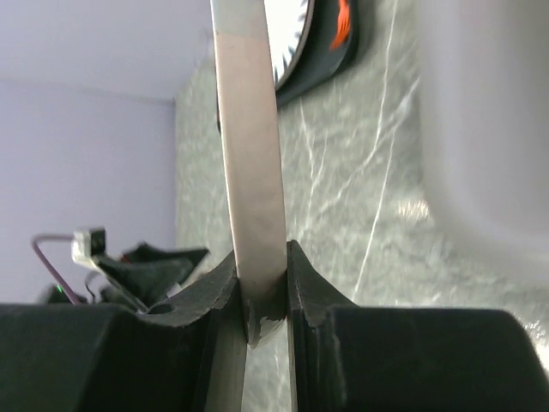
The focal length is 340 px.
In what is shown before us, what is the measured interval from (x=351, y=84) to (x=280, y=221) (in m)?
0.307

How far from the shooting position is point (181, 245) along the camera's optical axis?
869 mm

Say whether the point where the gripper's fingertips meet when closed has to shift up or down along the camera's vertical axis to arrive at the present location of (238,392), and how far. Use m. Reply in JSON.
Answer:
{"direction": "down", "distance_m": 0.034}

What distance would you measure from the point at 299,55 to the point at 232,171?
14.77 inches

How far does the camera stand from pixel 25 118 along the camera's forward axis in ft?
2.584

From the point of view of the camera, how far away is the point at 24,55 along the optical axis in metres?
0.706

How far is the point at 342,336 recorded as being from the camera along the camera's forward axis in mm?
32

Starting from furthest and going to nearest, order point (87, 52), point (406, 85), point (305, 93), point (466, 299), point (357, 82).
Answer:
point (87, 52) → point (305, 93) → point (357, 82) → point (406, 85) → point (466, 299)

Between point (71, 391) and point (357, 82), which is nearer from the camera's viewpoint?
point (71, 391)

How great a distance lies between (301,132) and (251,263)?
357mm

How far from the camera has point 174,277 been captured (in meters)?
0.451

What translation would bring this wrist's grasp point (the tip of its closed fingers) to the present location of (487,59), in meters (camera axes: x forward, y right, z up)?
(0.001, 0.099, 0.084)

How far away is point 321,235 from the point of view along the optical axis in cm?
40.3

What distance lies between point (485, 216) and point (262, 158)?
112mm

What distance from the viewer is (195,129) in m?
0.789

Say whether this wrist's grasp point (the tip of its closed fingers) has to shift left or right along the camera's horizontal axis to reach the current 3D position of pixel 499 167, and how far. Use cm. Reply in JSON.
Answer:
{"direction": "right", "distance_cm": 10.4}

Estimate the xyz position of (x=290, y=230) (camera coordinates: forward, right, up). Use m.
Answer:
(0.456, 0.013, -0.035)

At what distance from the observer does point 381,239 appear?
328mm

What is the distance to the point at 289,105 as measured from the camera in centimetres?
46.4

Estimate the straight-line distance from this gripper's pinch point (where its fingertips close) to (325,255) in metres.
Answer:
0.257

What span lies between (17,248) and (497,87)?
0.936 metres

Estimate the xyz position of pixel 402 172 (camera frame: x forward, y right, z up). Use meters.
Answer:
(0.308, 0.112, 0.030)

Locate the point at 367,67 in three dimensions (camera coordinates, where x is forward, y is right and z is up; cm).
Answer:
(34.6, 8.9, 14.1)

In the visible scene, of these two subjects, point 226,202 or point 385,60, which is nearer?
point 385,60

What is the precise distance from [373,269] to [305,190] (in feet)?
0.458

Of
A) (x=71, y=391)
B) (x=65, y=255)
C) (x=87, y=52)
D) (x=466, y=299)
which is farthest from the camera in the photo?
(x=65, y=255)

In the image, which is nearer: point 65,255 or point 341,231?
point 341,231
